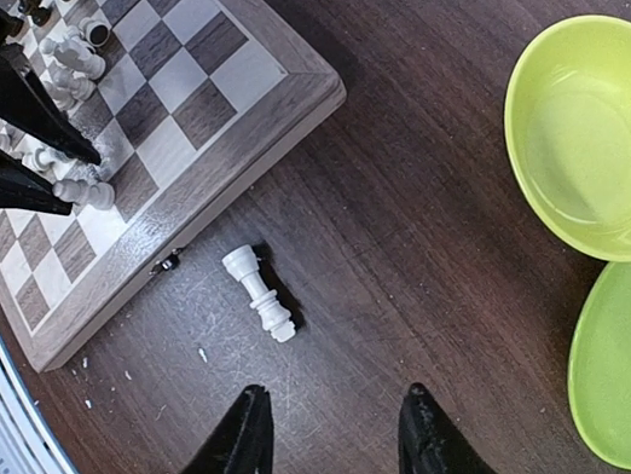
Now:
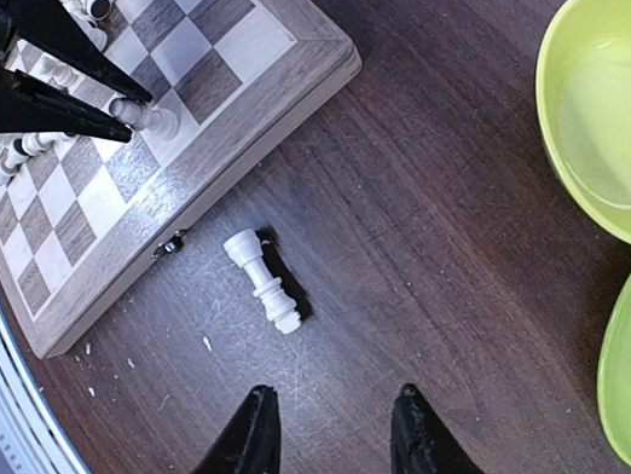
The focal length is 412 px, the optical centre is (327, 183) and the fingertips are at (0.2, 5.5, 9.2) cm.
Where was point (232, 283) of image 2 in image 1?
[226, 298]
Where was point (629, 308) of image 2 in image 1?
[594, 315]
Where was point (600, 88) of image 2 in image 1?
[566, 115]
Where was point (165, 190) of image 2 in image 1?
[164, 211]
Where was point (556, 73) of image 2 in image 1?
[524, 103]
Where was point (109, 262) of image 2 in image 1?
[109, 279]
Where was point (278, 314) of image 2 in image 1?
[275, 324]
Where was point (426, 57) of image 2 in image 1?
[405, 88]
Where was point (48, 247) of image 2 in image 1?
[48, 264]
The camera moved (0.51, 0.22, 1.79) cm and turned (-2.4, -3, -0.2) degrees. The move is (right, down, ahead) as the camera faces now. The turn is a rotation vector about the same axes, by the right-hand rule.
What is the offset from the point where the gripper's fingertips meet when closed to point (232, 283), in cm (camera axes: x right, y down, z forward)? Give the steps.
Match in image 1: (226, 298)
Lens distortion: too large to triangulate
Estimated depth ≈ 21.2 cm
Right of the camera ≈ -5.1 cm
Down from the camera ≈ 5.4 cm
From the fingertips = (right, down, depth) - fingertips = (-5.1, 5.4, 21.2) - (0.2, 5.5, 9.2) = (-5.3, -0.1, 12.0) cm
Is that point where the fingertips would close? no
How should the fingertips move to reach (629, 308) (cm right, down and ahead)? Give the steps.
Match in image 1: (594, 315)
Lens distortion: too large to triangulate
Estimated depth ≈ 15.1 cm
Right of the camera ≈ 14.2 cm
Down from the camera ≈ 5.9 cm
From the fingertips = (right, down, depth) - fingertips = (14.2, 5.9, 15.1) - (0.2, 5.5, 9.2) = (14.0, 0.4, 5.9) cm
Is that point where the fingertips would close? no
